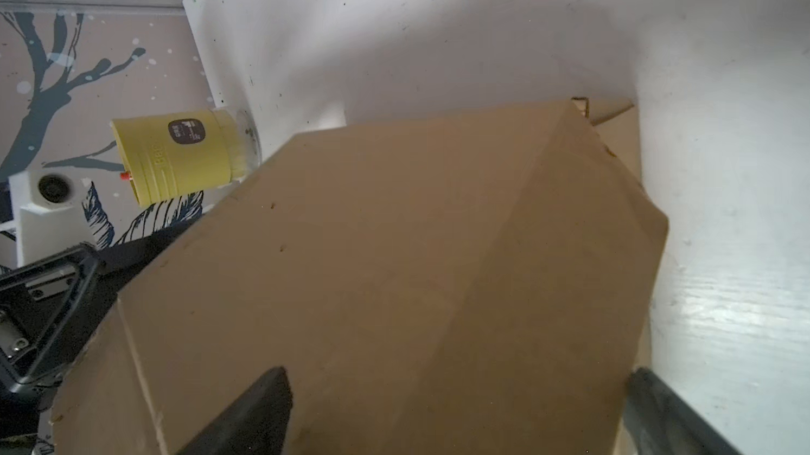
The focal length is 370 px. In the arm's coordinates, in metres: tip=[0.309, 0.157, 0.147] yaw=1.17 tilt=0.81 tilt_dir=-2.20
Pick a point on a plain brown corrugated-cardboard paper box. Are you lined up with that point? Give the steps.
Plain brown corrugated-cardboard paper box: pixel (431, 262)
Where the gripper would land if it went straight down: (456, 386)
Offset right in the image ≈ -0.028 m
Offset up in the image ≈ 0.017 m
Image right, in the arm's axes = (cos(yaw), sin(yaw)) = (cos(1.17), sin(1.17)) = (0.390, 0.921)
Image up, in the arm's axes = (-sin(yaw), cos(yaw)) = (-0.921, 0.390)
Move = offset right × image right + offset up × image up = -0.028 × (0.390, 0.921) + 0.017 × (-0.921, 0.390) = (-0.027, -0.019) m
Target = tip + move = (0.309, 0.157) + (-0.027, -0.019) = (0.282, 0.138) m
Distance to move = √((-0.027)² + (-0.019)²) = 0.033 m
Lined up (within 0.02 m)? 0.033 ≥ 0.02, so no
